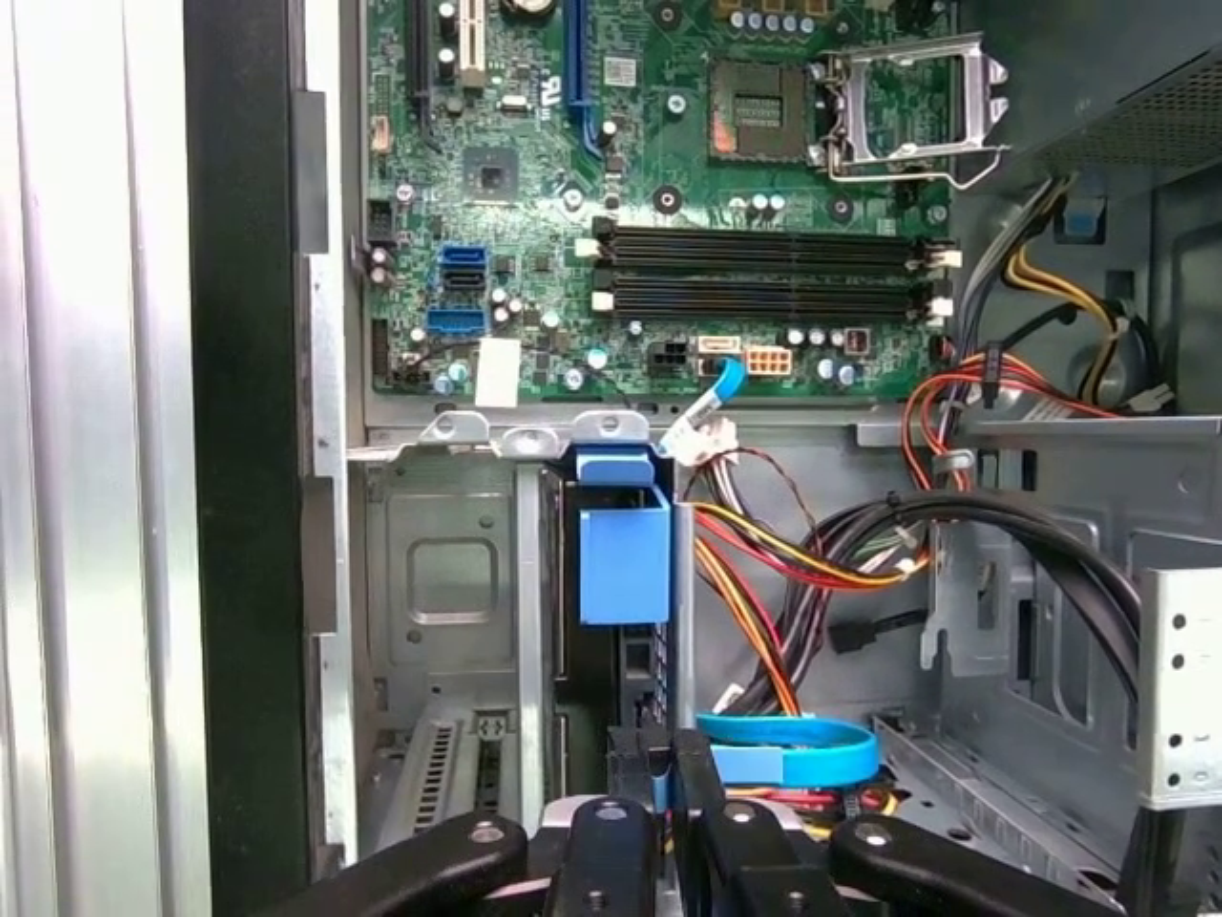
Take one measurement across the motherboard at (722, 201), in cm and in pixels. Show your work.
Real span ≈ 24.0 cm
Opposite edges: (365, 201), (948, 201)
Apparent span = 948 − 365 = 583 px
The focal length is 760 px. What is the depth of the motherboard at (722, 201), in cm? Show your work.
Distance from the camera = focal length × real span ÷ apparent span = 760 × 24.0 ÷ 583 = 31.3 cm
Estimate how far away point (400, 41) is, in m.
0.290
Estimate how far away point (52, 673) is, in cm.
30.4
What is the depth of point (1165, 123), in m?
0.260
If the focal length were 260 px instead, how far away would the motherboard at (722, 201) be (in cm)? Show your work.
Distance from the camera = focal length × real span ÷ apparent span = 260 × 24.0 ÷ 583 = 10.7 cm
